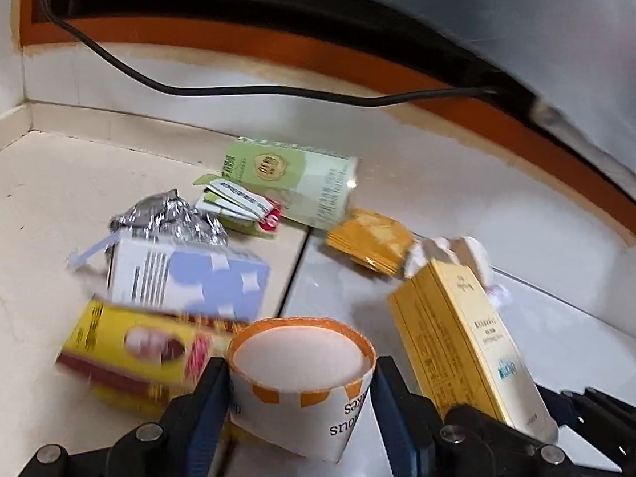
whats closer to the camera the orange-and-white paper cup at [303, 383] or the orange packet at [369, 237]
the orange-and-white paper cup
Width of the orange-and-white paper cup at [303, 383] please. [inches]
1.9 in
How far off is the green bottle at [292, 177] from whoever took this picture in inches?
10.1 in
How far off is the yellow-red box at [126, 348] from whoever took this picture in inches?
6.2 in
What's the camera's distance to the white-blue carton at [183, 280] in inches?
6.9 in
